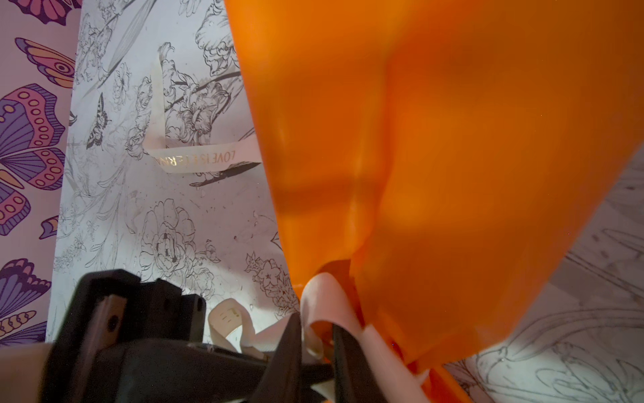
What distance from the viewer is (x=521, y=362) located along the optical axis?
0.105 meters

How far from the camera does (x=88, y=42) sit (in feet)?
1.303

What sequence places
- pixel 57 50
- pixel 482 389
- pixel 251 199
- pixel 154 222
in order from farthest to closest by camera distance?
1. pixel 57 50
2. pixel 154 222
3. pixel 251 199
4. pixel 482 389

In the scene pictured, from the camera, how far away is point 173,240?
24.2 centimetres

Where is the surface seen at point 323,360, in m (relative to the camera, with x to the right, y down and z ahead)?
(0.003, 0.060, 0.089)

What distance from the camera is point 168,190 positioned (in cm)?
25.2

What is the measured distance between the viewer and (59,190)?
0.466m

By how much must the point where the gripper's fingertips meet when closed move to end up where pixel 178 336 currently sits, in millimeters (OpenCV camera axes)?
(-76, 23, 33)

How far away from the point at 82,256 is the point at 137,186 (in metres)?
0.191

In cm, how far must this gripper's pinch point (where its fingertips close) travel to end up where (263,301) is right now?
9.8

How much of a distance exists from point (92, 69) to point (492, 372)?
1.990ft

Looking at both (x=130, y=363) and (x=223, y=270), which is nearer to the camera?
(x=130, y=363)

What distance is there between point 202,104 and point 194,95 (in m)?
0.018

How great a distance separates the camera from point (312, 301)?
0.093 meters

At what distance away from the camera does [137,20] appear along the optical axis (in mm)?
312

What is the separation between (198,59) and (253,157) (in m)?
0.133

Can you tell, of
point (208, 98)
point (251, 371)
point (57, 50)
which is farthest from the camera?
point (57, 50)

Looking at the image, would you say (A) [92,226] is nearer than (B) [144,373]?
No

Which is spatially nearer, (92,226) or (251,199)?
(251,199)

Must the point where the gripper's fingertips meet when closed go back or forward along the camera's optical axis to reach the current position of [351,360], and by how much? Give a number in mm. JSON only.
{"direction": "back", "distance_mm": 27}

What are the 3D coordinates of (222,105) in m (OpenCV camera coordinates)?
(-0.089, -0.080, 0.216)

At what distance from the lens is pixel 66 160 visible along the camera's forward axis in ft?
1.365

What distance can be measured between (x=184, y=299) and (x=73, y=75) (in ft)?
2.029

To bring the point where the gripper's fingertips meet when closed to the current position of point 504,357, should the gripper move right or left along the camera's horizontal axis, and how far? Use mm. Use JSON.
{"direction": "right", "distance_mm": 91}

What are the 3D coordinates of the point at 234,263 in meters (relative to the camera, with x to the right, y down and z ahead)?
(-0.071, 0.055, 0.197)

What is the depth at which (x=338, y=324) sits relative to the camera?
0.082 meters

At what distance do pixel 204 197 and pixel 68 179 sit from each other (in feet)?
1.273
